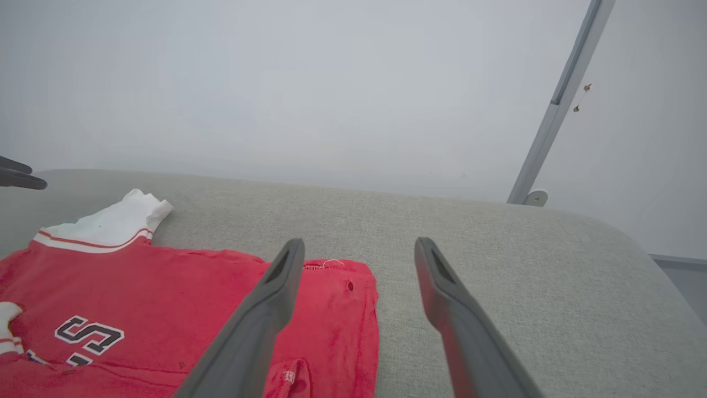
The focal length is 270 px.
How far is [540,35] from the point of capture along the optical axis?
1.258 ft

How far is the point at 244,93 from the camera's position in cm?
49.2

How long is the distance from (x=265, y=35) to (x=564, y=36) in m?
0.445

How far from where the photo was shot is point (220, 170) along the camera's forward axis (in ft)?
1.996

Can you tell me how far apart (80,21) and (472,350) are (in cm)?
69.4

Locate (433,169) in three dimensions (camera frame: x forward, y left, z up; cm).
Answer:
(54.1, -16.1, 5.9)

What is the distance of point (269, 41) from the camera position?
1.399ft

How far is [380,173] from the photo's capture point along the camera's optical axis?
1.844 feet

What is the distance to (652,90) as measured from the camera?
0.438 metres

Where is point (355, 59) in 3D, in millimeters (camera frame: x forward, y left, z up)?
(433, -4, 223)

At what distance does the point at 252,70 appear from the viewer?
0.462 m

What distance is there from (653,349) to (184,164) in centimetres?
78.0

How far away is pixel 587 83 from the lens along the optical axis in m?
0.441

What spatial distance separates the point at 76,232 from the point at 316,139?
37.7 centimetres

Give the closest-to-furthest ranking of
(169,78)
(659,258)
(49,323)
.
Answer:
(49,323) < (169,78) < (659,258)

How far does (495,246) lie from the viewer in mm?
323

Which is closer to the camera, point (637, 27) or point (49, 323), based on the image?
point (49, 323)

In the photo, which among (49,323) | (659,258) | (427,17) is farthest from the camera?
(659,258)

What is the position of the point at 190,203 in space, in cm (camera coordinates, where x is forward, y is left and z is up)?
(39.1, 23.5, -0.5)

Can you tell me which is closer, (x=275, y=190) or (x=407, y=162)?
(x=275, y=190)

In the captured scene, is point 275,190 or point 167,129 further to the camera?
point 167,129

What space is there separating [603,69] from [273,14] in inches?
20.95

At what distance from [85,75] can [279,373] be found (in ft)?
2.210
